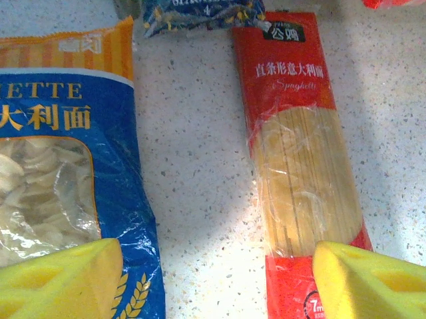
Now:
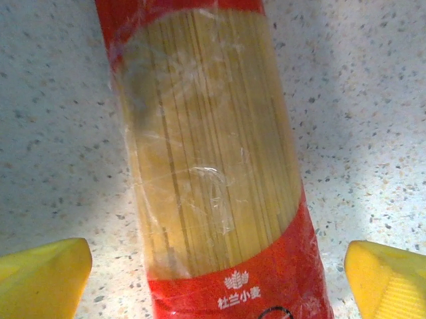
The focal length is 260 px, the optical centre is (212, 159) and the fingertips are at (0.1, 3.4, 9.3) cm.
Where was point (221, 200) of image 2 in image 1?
[320, 212]
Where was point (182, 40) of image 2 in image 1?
[297, 122]
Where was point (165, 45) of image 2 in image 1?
[288, 124]
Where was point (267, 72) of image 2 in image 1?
[340, 142]
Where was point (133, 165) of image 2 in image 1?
[265, 188]
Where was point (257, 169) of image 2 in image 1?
[338, 197]
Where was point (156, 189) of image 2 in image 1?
[281, 202]
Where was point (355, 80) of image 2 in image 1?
[389, 152]
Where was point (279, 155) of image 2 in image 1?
[349, 191]
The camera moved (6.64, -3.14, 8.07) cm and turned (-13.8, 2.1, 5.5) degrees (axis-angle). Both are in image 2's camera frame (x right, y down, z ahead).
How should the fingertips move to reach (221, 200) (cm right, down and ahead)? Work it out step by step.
Match in image 1: (320, 212)
Lens distortion: small
With the camera's turn undone = (320, 212) rotated by (13.8, -2.1, -5.5) degrees = (309, 139)
Parallax in x = 309 - 221 = 88 px
Pixels from centre = 309 - 212 = 97 px
Depth = (focal length * move right - pixels from centre * move ahead) / parallax = (260 * 6.64 - 97 * 8.07) / 88 = (1726.4 - 782.79) / 88 = 943.61 / 88 = 10.7 cm
Right of the camera = (x - centre x) * depth / focal length = (221 - 212) * 10.7 / 260 = 0.4 cm
Down from the camera = (y - centre y) * depth / focal length = (200 - 159) * 10.7 / 260 = 1.7 cm
From the fingertips = (right, down, depth) - fingertips = (0.4, 1.7, 10.7) - (0.1, 3.4, 9.3) = (0.3, -1.7, 1.4) cm
If I closed now, would that point be between the fingertips? no
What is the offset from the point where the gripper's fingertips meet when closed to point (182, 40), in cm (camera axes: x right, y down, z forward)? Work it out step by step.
Match in image 1: (297, 122)
Lens distortion: small
With the camera's turn undone = (297, 122) rotated by (13.8, -2.1, -5.5) degrees = (285, 47)
Parallax in x = 285 - 182 = 103 px
Pixels from centre = 285 - 212 = 73 px
Depth = (focal length * move right - pixels from centre * move ahead) / parallax = (260 * 6.64 - 73 * 8.07) / 103 = (1726.4 - 589.11) / 103 = 1137.29 / 103 = 11.0 cm
Right of the camera = (x - centre x) * depth / focal length = (182 - 212) * 11.0 / 260 = -1.3 cm
Down from the camera = (y - centre y) * depth / focal length = (40 - 159) * 11.0 / 260 = -5.0 cm
From the fingertips = (right, down, depth) - fingertips = (-1.3, -5.0, 11.0) - (0.1, 3.4, 9.3) = (-1.4, -8.4, 1.7) cm
If I closed now, would that point be between the fingertips? no
